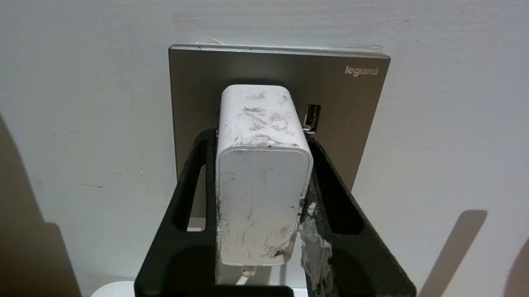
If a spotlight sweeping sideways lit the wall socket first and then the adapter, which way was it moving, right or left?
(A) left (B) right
A
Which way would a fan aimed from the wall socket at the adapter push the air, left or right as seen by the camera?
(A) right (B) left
B
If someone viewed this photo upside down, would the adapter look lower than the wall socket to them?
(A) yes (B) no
B
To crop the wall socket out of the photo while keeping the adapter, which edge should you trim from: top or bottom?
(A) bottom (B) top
B
